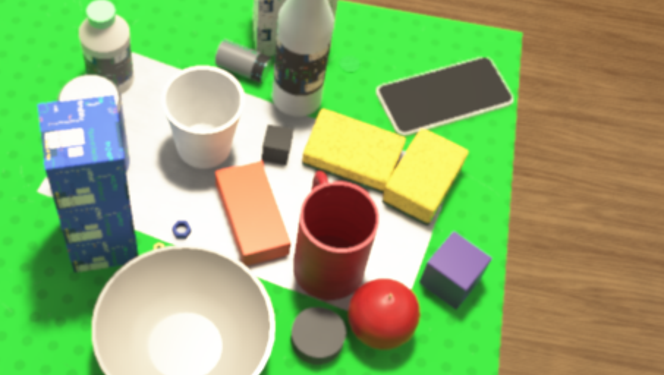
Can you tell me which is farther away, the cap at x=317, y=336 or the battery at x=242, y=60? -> the battery
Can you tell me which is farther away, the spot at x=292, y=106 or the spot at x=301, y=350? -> the spot at x=292, y=106
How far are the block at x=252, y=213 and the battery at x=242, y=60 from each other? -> 20.6 cm
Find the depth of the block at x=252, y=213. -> 107.6 cm
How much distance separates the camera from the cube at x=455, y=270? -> 103.9 cm
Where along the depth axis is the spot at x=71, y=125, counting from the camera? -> 90.0 cm
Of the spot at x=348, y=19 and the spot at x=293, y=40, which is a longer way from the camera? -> the spot at x=348, y=19
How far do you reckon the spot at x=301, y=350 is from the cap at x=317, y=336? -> 2.3 cm
